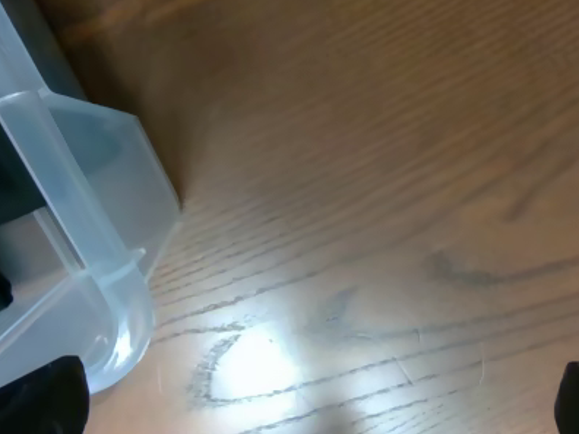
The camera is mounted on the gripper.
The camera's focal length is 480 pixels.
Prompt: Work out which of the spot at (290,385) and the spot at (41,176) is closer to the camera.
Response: The spot at (41,176)

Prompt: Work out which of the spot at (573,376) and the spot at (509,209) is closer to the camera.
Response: The spot at (573,376)

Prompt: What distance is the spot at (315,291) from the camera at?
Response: 11.3 in

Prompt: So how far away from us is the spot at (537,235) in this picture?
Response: 10.8 in

